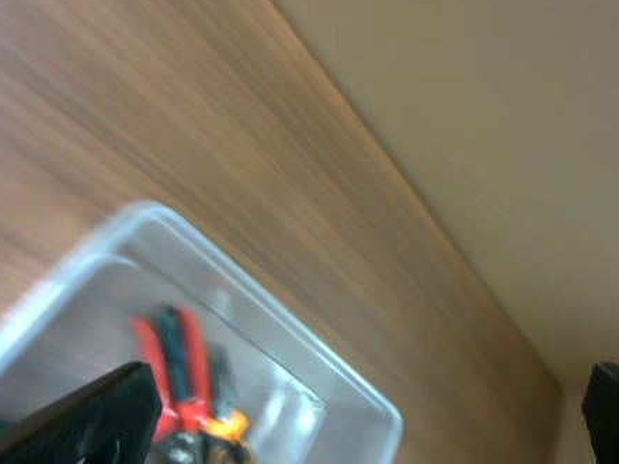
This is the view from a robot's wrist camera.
<question>If we cropped this photo down to only its left half, would the pliers at (201, 424) still be in it?</question>
<answer>yes</answer>
<question>Which half of the picture (left or right) would you mask so that the part of the container at (145, 265) stays visible?</question>
<answer>right</answer>
<question>Which direction, right or left, would you tug the pliers at (201, 424) to get it nearer the middle of the image?</question>
<answer>right</answer>
